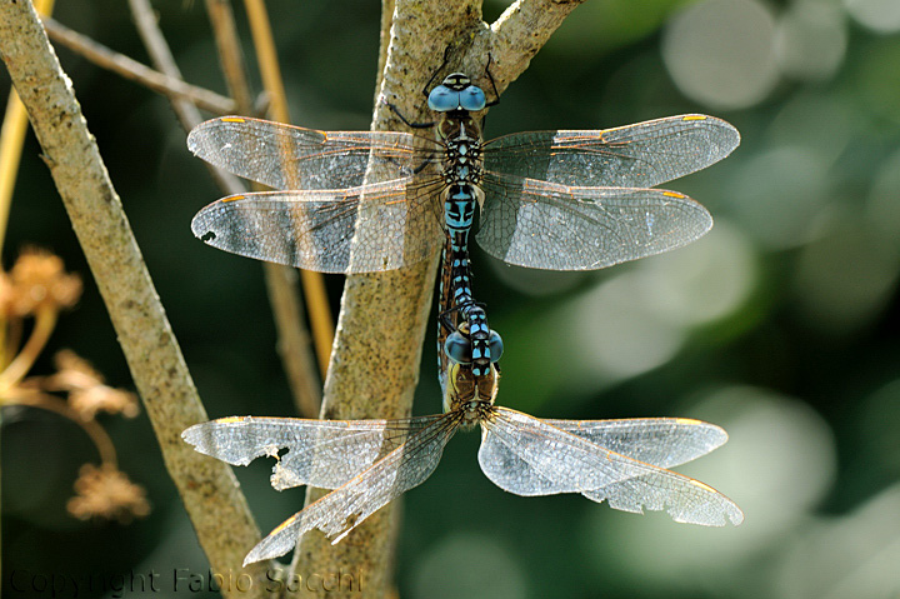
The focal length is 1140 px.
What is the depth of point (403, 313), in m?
0.16
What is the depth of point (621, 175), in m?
0.19
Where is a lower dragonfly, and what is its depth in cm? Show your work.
Pixel: (501, 457)
Endpoints: (186, 437), (716, 447)
Size in the image = sqrt((716 - 186)^2 + (447 - 437)^2) = 530 px
True size ≈ 7.7 cm
Depth = focal length * true size / size in the image = 1140 * 7.7 / 530 = 16.6 cm
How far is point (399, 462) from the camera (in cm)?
16.7
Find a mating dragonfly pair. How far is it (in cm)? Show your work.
Pixel: (518, 228)
Endpoints: (195, 220), (724, 434)
Size in the image = sqrt((724 - 195)^2 + (434 - 220)^2) = 571 px
True size ≈ 8.7 cm
Depth = focal length * true size / size in the image = 1140 * 8.7 / 571 = 17.4 cm
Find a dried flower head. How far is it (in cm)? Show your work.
Pixel: (89, 388)
Endpoints: (54, 359), (135, 415)
Size in the image = sqrt((135 - 54)^2 + (415 - 359)^2) = 98 px
True size ≈ 1.7 cm
Depth = focal length * true size / size in the image = 1140 * 1.7 / 98 = 19.8 cm
